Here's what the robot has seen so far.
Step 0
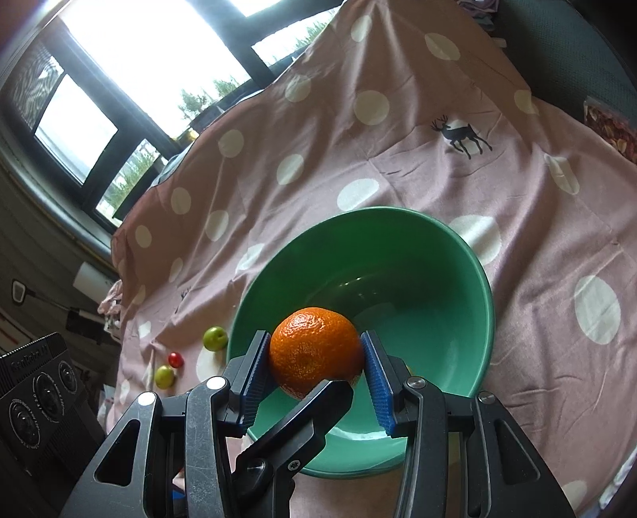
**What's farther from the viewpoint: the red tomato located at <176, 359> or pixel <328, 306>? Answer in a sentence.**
Between the red tomato located at <176, 359> and pixel <328, 306>, the one lying at greater depth is the red tomato located at <176, 359>.

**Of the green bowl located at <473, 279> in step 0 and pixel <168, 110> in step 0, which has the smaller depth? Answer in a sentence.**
Between the green bowl located at <473, 279> in step 0 and pixel <168, 110> in step 0, the one more in the foreground is the green bowl located at <473, 279> in step 0.

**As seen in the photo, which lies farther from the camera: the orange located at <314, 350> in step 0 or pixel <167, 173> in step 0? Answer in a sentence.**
Between the orange located at <314, 350> in step 0 and pixel <167, 173> in step 0, the more distant from the lens is pixel <167, 173> in step 0.

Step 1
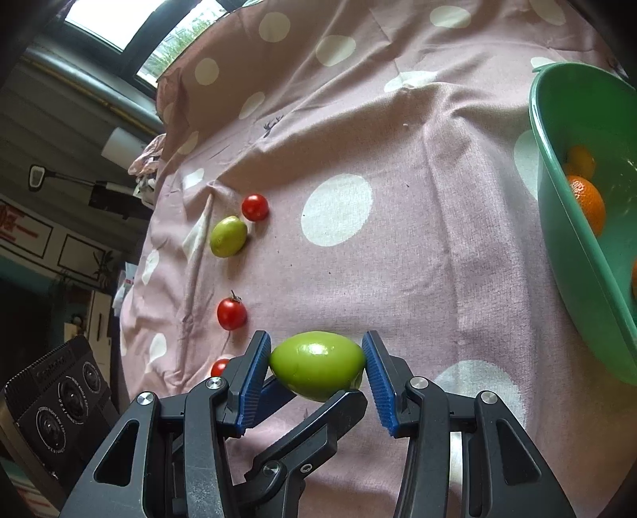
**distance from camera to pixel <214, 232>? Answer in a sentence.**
The distance between the lens and pixel <214, 232> is 9.3 inches.

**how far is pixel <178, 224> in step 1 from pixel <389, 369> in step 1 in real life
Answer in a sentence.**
Measured in 3D, the distance from pixel <389, 369> in step 1 to pixel <178, 224> in step 1 is 15.9 inches.

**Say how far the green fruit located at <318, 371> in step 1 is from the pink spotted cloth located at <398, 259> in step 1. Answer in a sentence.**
A straight line from the green fruit located at <318, 371> in step 1 to the pink spotted cloth located at <398, 259> in step 1 would be 3.7 inches long.

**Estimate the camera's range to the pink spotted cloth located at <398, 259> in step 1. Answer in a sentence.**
The pink spotted cloth located at <398, 259> in step 1 has a depth from the camera of 6.2 inches.

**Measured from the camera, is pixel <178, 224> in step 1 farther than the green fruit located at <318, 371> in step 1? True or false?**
true

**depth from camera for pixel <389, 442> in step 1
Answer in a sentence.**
The z-distance from the camera to pixel <389, 442> in step 1 is 4.6 inches.

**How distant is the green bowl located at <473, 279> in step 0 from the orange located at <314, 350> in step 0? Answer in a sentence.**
A string stretched from the orange located at <314, 350> in step 0 to the green bowl located at <473, 279> in step 0 would measure 4.1 inches.

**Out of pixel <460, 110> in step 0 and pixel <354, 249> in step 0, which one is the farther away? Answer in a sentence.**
Checking pixel <460, 110> in step 0 against pixel <354, 249> in step 0, the farther from the camera turns out to be pixel <460, 110> in step 0.

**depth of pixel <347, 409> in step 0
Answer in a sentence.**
From the lens, pixel <347, 409> in step 0 is about 3.5 inches away.

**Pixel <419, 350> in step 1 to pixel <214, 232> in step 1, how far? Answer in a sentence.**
The distance separating pixel <419, 350> in step 1 and pixel <214, 232> in step 1 is roughly 8.5 inches.

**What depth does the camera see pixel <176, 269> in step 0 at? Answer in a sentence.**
In camera coordinates, pixel <176, 269> in step 0 has a depth of 22.5 inches.

